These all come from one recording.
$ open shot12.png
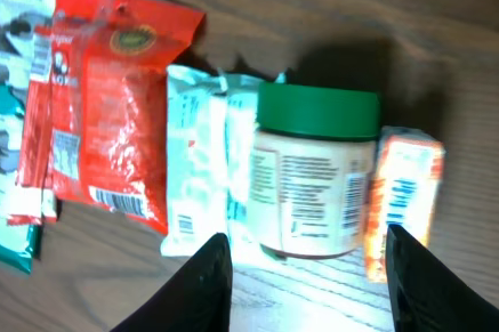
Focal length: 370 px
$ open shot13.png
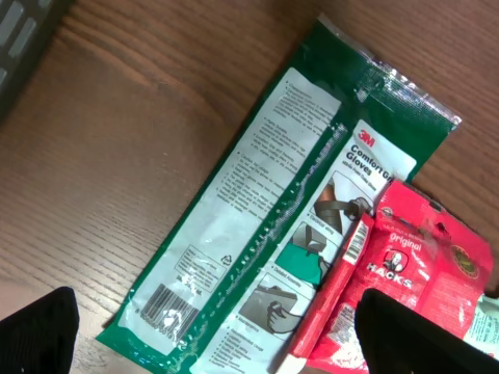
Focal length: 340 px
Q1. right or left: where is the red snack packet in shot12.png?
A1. left

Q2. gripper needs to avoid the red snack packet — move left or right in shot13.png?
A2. left

